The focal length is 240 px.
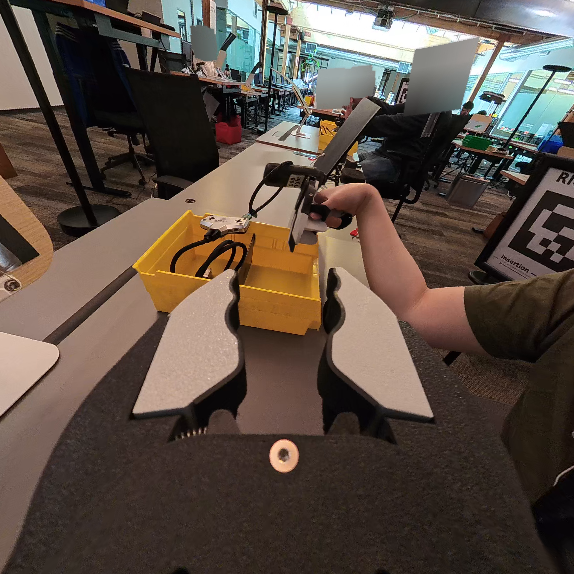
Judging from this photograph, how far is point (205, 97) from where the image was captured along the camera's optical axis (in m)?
4.580

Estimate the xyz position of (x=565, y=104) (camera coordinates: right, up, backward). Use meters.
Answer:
(5.185, 3.393, -4.484)

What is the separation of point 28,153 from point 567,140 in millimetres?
5145

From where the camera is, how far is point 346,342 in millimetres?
82

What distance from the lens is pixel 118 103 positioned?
7.683 feet

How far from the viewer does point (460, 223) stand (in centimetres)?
311.3

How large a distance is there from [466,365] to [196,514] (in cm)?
174.1

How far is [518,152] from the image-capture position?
4.648m

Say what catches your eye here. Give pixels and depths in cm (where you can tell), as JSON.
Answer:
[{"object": "framed marker sign", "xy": [546, 236], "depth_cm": 57.8}, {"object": "yellow bin", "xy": [279, 313], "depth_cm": 39.0}, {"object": "coiled black HDMI cable", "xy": [217, 257]}, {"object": "silver switch", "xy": [225, 224], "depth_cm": 43.2}, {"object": "black chair", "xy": [174, 124], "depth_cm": 121.3}, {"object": "black divider", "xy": [248, 260], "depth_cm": 50.4}]

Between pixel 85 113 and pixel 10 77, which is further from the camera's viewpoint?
pixel 10 77

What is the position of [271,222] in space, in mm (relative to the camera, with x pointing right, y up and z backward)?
(-51, 219, -814)

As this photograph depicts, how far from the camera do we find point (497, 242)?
2.237 feet

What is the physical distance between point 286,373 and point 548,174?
74.7 centimetres

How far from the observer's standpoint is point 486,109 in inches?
187.37

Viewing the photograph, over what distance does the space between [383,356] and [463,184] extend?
4.588 metres

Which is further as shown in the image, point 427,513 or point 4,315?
point 4,315

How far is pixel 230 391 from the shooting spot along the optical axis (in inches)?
2.74

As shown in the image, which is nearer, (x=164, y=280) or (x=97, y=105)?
(x=164, y=280)
